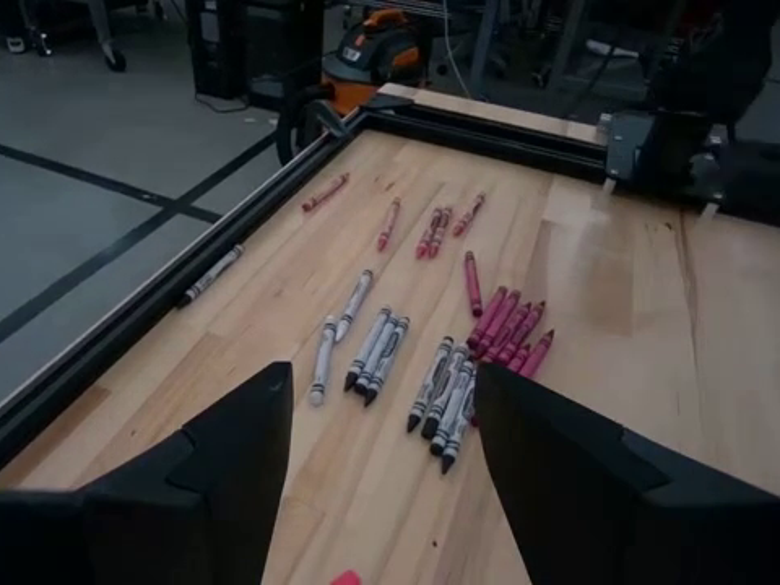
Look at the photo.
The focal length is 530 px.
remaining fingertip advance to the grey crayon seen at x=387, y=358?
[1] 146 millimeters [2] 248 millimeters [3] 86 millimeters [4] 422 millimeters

[2]

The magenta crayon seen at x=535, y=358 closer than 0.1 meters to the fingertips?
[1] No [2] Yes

[1]

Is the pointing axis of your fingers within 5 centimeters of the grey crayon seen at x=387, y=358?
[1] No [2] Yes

[1]

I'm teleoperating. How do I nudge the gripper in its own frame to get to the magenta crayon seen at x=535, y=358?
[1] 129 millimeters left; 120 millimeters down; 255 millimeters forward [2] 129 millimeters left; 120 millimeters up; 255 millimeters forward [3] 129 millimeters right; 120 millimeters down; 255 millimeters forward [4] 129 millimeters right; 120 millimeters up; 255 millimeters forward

[3]

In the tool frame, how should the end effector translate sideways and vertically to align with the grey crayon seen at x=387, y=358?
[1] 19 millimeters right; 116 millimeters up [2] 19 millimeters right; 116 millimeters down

[2]

